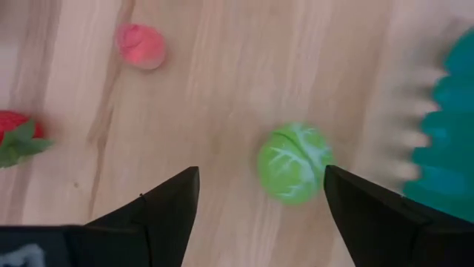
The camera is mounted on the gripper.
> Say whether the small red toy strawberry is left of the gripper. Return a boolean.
true
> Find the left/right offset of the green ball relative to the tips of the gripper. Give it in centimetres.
2.3 cm to the right.
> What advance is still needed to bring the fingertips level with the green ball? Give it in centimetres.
Roughly 3.4 cm ahead of the tips.
